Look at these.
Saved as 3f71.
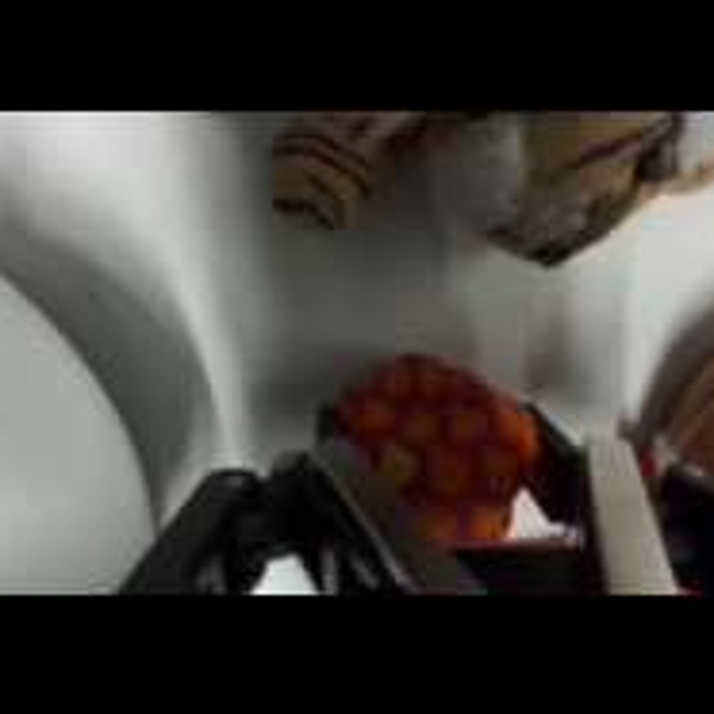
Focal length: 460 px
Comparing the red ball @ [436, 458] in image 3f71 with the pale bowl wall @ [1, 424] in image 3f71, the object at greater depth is the pale bowl wall.
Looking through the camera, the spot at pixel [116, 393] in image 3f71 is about 11.3cm away.
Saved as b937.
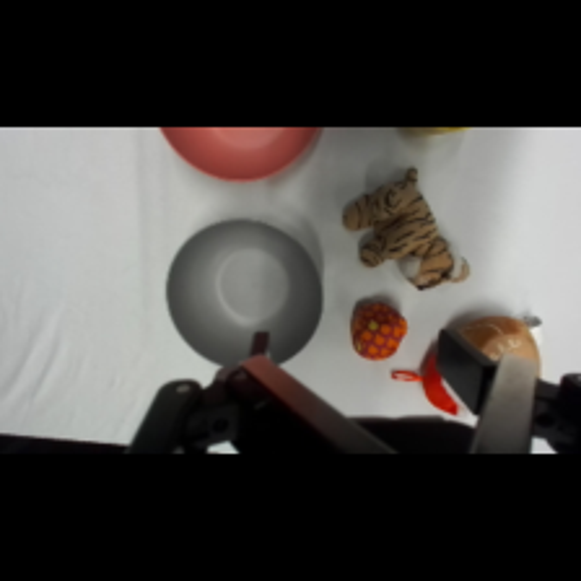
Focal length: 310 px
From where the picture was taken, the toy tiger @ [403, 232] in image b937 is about 31.4cm away.
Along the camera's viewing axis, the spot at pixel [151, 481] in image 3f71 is 11.9cm out.
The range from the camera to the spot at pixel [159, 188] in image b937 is 38.3cm.
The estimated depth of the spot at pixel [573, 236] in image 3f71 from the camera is 11.7cm.
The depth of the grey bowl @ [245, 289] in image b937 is 40.9cm.
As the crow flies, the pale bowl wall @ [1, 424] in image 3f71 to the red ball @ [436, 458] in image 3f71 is 15.8cm.
